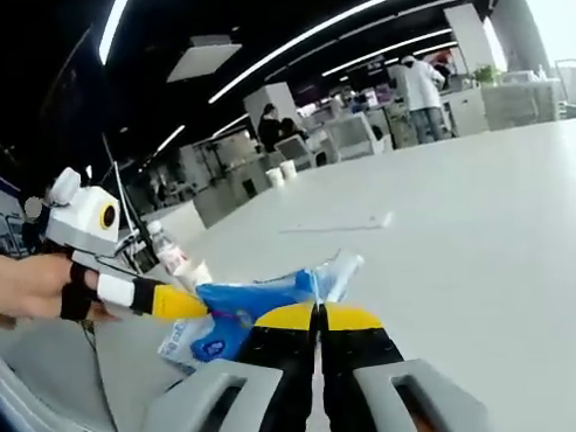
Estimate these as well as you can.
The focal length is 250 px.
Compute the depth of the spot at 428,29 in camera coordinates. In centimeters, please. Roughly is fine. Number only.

358

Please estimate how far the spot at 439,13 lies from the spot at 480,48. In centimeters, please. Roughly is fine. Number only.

122

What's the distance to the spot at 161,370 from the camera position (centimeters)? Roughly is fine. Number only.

30

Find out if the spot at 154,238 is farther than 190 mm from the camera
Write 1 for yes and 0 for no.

1

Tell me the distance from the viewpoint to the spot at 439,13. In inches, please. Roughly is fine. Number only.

124

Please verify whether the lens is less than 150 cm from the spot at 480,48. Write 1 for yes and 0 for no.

0

